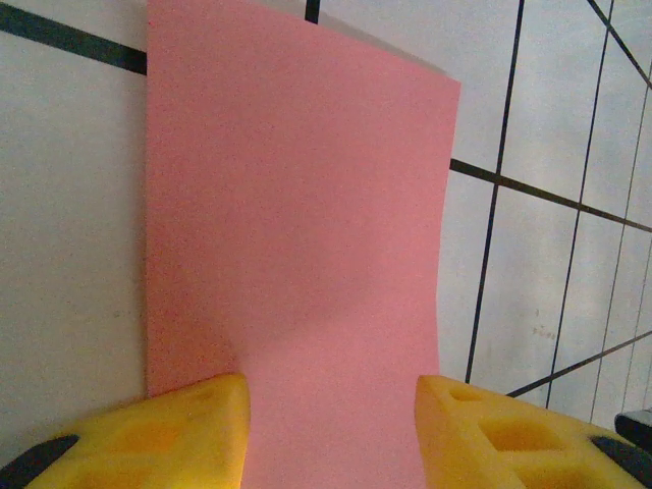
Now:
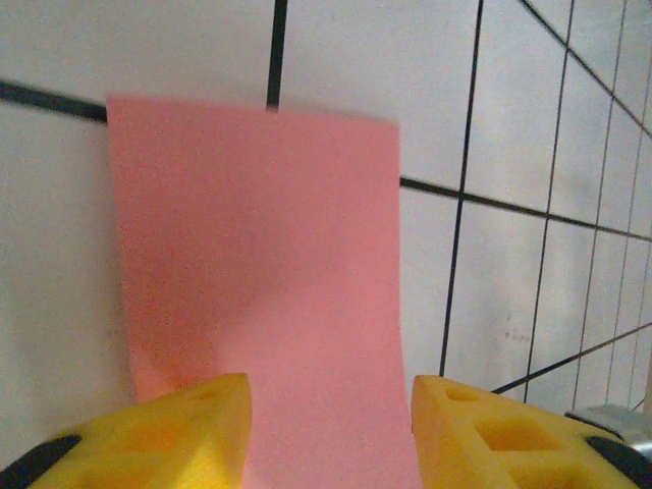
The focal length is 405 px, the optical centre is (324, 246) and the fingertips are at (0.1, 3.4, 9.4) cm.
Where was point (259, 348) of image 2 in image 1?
[279, 340]
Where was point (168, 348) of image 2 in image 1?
[186, 336]
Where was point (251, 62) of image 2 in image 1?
out of view
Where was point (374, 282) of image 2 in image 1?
[407, 269]
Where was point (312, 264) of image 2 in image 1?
[345, 244]
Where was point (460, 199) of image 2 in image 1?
[496, 183]
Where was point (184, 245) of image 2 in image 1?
[210, 214]
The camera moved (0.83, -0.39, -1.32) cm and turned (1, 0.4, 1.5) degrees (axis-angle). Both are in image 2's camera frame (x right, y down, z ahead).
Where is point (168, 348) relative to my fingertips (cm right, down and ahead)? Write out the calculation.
Same point in image 1: (186, 336)
Lens distortion: small
Without the rotation = (186, 336) rotated by (-1, -0.4, -1.5) degrees = (185, 347)
Shift in x = 185 - 168 = 17 px
Pixels from centre = 185 - 324 = -139 px
Depth = (focal length × move right - pixels from centre × move ahead) / shift = (405 × 0.83 - (-139) × (-1.32)) / 17 = (336.15 - 183.48) / 17 = 152.67 / 17 = 9.0 cm
Right of the camera = (x - centre x) × depth / focal length = (168 - 324) × 9.0 / 405 = -3.5 cm
Down from the camera = (y - centre y) × depth / focal length = (348 - 246) × 9.0 / 405 = 2.3 cm
Offset = (right, down, depth) - fingertips = (-3.5, 2.3, 9.0) - (0.1, 3.4, 9.4) = (-3.6, -1.1, -0.4) cm
Between the fingers? maybe
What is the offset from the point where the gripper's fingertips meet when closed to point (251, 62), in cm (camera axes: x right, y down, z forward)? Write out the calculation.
Same point in image 1: out of view, so can't triangulate
Estimated depth ≈ 10.3 cm
Right of the camera = (x - centre x) × depth / focal length = (251 - 324) × 10.3 / 405 = -1.9 cm
Down from the camera = (y - centre y) × depth / focal length = (62 - 246) × 10.3 / 405 = -4.7 cm
Offset = (right, down, depth) - fingertips = (-1.9, -4.7, 10.3) - (0.1, 3.4, 9.4) = (-2.0, -8.1, 0.9) cm
Between the fingers? no
